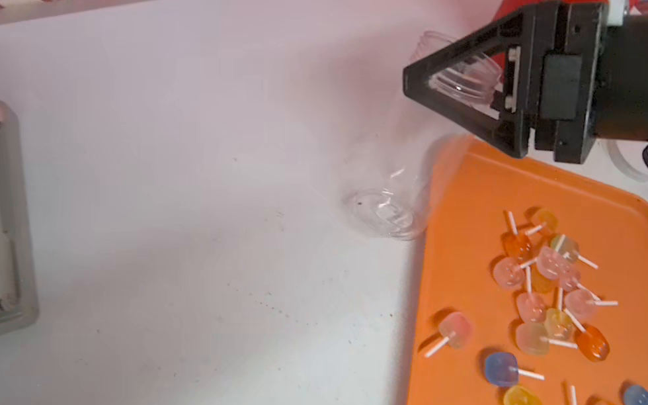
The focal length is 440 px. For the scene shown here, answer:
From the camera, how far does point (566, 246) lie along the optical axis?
33.7cm

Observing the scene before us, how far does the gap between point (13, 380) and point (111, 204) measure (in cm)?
10.5

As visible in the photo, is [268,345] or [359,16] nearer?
[268,345]

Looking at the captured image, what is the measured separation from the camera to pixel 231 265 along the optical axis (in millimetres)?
296

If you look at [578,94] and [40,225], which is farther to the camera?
[40,225]

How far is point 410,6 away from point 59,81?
1.075 feet

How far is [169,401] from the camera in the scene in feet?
0.824

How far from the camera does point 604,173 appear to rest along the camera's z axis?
15.70 inches

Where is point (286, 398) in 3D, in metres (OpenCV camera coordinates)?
(-0.021, 0.107, 0.260)

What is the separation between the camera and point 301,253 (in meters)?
0.307

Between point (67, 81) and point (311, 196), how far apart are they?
193mm

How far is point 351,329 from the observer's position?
28.6 cm

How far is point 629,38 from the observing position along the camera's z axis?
0.188m

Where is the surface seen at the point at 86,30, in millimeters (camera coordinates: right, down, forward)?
(-183, -125, 374)

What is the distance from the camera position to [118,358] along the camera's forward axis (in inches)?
10.18

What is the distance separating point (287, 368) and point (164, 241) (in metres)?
0.109

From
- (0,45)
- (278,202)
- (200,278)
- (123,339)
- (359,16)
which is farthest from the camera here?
(359,16)
